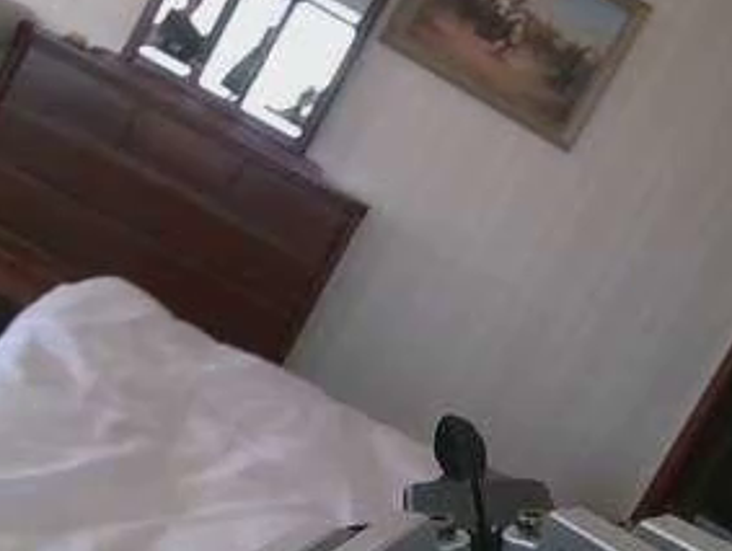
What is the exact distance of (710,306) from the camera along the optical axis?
150.41 inches

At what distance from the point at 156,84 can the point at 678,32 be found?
6.162 ft

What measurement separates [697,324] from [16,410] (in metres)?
3.233

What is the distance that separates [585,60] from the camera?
3628mm

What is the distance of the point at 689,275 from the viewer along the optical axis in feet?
12.454

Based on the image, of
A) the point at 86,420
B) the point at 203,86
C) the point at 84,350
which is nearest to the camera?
the point at 86,420

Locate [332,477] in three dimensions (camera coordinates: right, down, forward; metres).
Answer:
(-0.042, 0.259, 1.319)

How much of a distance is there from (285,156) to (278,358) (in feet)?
2.060

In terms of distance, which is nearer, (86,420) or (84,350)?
(86,420)

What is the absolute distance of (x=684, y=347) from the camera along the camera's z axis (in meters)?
3.836

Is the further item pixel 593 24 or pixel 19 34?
pixel 593 24

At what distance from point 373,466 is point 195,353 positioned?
320mm

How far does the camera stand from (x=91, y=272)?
309.7 cm

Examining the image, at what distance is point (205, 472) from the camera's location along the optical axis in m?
1.156

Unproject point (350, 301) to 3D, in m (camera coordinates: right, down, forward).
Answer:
(-0.053, 0.092, 3.689)

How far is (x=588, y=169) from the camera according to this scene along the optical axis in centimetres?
370.0

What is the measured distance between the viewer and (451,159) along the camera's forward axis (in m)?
3.646

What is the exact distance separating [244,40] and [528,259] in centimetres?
127.7

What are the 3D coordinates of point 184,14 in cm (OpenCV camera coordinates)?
(-59.9, -87.0, 341.7)

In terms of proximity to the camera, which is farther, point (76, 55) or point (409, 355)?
point (409, 355)

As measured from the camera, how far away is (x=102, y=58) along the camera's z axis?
9.970 ft

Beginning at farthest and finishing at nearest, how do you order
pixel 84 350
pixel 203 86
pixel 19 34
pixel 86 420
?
pixel 203 86 → pixel 19 34 → pixel 84 350 → pixel 86 420

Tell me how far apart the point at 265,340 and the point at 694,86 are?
1.825 m
